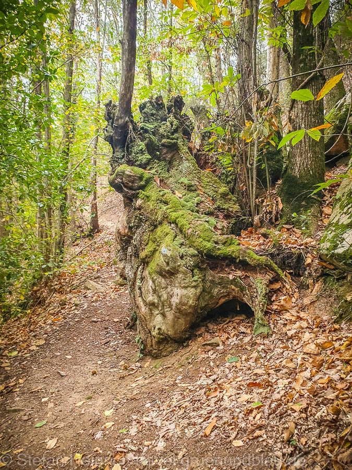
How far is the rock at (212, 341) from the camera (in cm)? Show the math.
Endpoints: (201, 344), (220, 341)
Physical span ~ 30.6 cm
Span in pixels = sqrt((220 - 201)**2 + (344 - 341)**2) = 19 px
Focal length ~ 230 px
Depth = focal length * physical span / span in pixels = 230 * 30.6 / 19 = 370.4 cm
